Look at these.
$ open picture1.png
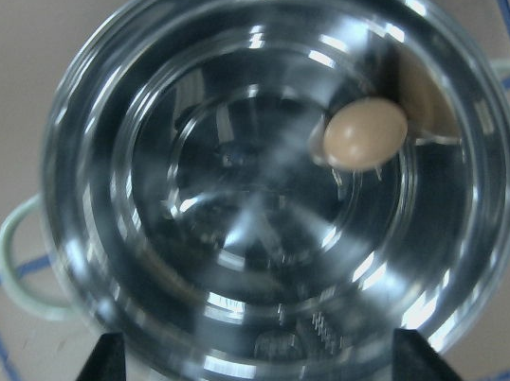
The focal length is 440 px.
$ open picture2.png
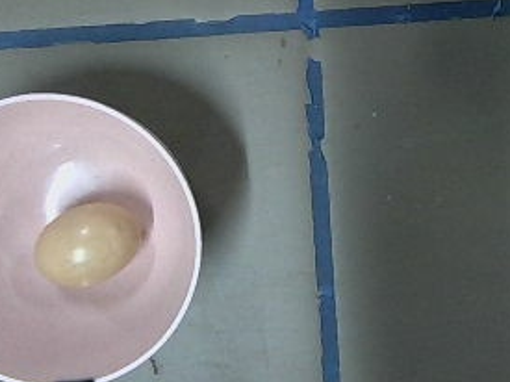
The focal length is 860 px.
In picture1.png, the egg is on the right.
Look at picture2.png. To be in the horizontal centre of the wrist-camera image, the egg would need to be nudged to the right.
